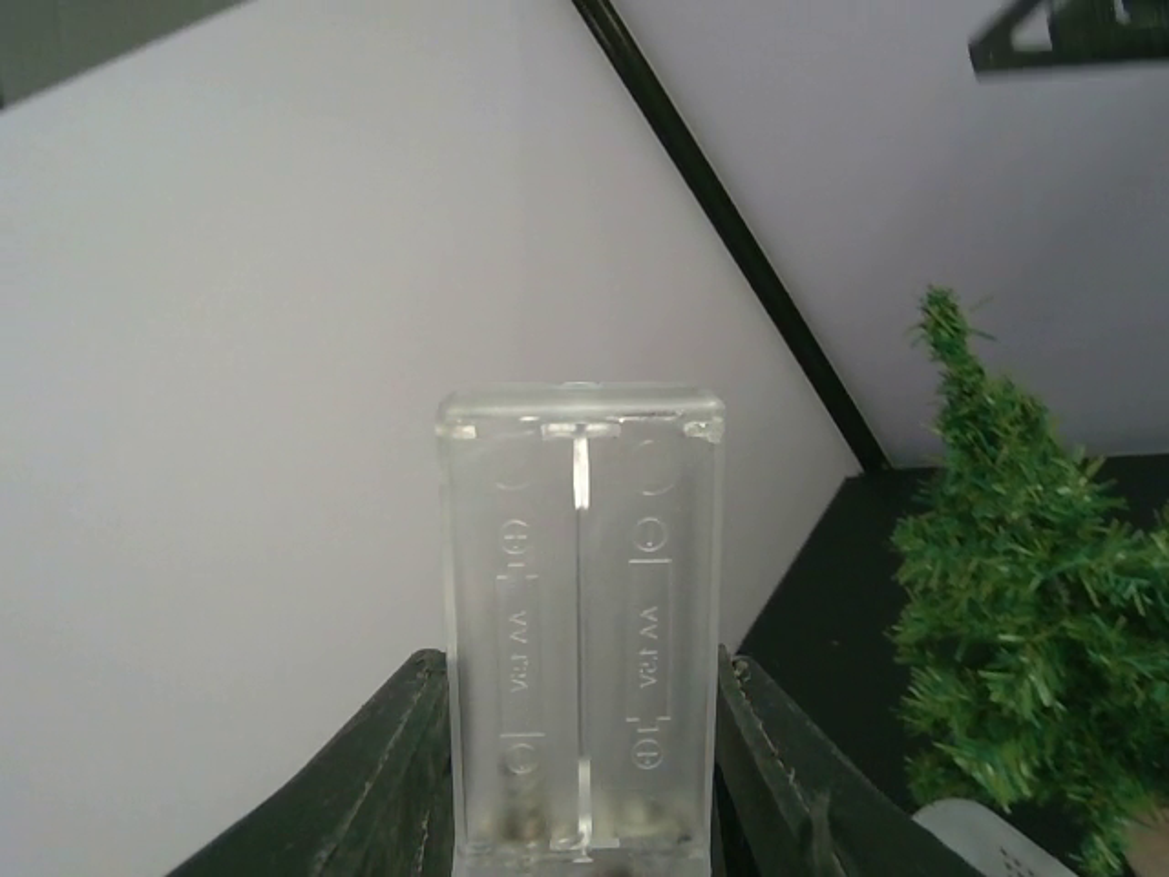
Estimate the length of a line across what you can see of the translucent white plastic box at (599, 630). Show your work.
Physical size ≈ 3.1 cm
Edge pixels: (448, 630), (716, 630)
Size in the image = 716 - 448 = 268 px
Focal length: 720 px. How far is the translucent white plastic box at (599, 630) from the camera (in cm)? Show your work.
Depth = focal length * physical size / size in the image = 720 * 3.1 / 268 = 8.3 cm
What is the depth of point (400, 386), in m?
0.739
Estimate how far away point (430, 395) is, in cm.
75.6
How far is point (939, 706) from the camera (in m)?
0.397
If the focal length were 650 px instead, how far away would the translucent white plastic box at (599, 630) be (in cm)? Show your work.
Depth = focal length * physical size / size in the image = 650 * 3.1 / 268 = 7.5 cm
